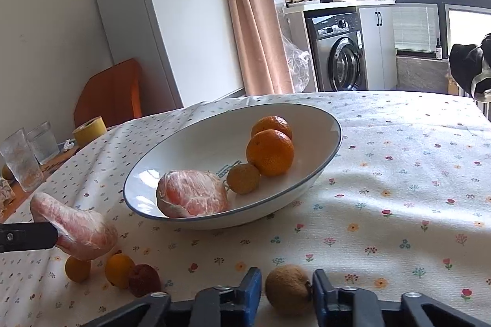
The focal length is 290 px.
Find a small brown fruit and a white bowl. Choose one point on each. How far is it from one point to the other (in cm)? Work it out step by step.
Small brown fruit: at (289, 290), depth ≈ 14.6 cm
White bowl: at (212, 144), depth ≈ 32.7 cm
Gap in the image plane ≈ 14.3 cm
Depth gap = 32.7 - 14.6 = 18.1 cm
Distance = √(gap in the image plane² + depth gap²) = √(14.3² + 18.1²) = 23.1 cm
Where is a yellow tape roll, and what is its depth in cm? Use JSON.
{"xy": [94, 128], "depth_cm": 53.2}
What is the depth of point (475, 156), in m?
0.244
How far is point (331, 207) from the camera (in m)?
0.223
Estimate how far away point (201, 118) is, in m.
0.452
